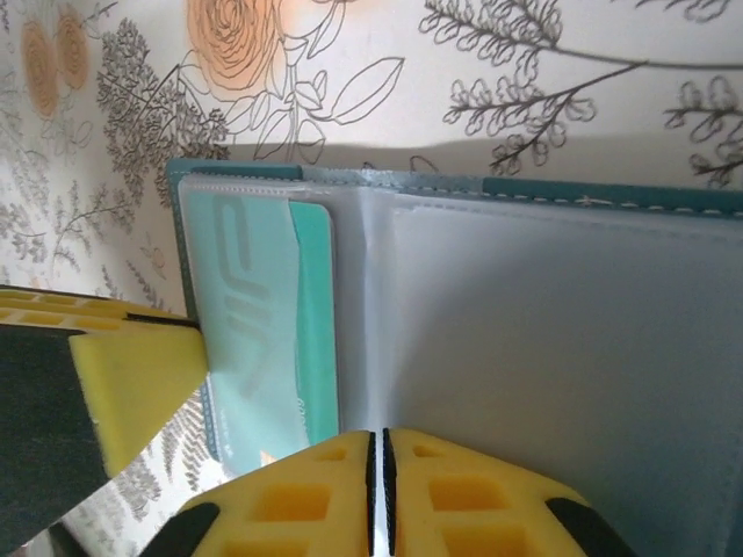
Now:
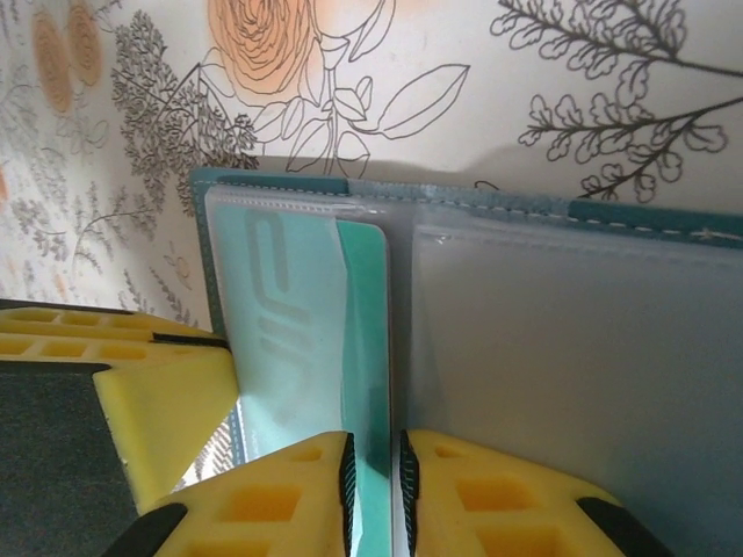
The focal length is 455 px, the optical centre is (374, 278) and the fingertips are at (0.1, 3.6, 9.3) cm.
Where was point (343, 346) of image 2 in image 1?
[296, 319]
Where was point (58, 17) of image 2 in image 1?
[48, 26]
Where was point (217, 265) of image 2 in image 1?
[189, 249]
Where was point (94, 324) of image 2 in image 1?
[71, 304]
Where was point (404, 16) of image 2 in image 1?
[352, 19]
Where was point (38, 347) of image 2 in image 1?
[18, 316]
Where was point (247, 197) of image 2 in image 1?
[215, 184]
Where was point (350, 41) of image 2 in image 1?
[308, 40]
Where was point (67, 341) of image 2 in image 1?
[45, 314]
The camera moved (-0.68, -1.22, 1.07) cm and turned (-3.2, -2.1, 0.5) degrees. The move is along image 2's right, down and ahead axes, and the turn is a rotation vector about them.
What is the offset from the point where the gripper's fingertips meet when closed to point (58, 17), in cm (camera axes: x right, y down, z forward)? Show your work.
Match in image 1: (48, 26)
Lens distortion: small
Without the rotation = (48, 26) rotated by (3.2, 2.1, -0.5) degrees = (60, 2)
Disparity in y = 2 - 17 = -15 px
Pixels from centre = 2 - 278 = -276 px
Depth = (focal length * move down - pixels from centre * move ahead) / disparity = (455 * (-1.22) - (-276) * 1.07) / (-15) = (-555.1 - (-295.32)) / (-15) = -259.78 / (-15) = 17.3 cm
Right of the camera: about -12.2 cm
Down from the camera: about -10.0 cm
Offset = (right, down, depth) - fingertips = (-12.2, -10.0, 17.3) - (0.1, 3.6, 9.3) = (-12.3, -13.6, 8.0) cm
Would the fingertips close on that exact spot? no
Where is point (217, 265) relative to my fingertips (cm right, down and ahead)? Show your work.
Match in image 1: (189, 249)
Lens distortion: small
Without the rotation = (189, 249) rotated by (3.2, 2.1, -0.5) degrees = (207, 225)
Disparity in y = 225 - 265 = -40 px
Pixels from centre = 225 - 278 = -53 px
Depth = (focal length * move down - pixels from centre * move ahead) / disparity = (455 * (-1.22) - (-53) * 1.07) / (-40) = (-555.1 - (-56.71)) / (-40) = -498.39 / (-40) = 12.5 cm
Right of the camera = (x - centre x) * depth / focal length = (217 - 374) * 12.5 / 455 = -4.3 cm
Down from the camera = (y - centre y) * depth / focal length = (265 - 278) * 12.5 / 455 = -0.4 cm
Offset = (right, down, depth) - fingertips = (-4.3, -0.4, 12.5) - (0.1, 3.6, 9.3) = (-4.4, -4.0, 3.2) cm
Would the fingertips close on that exact spot? no
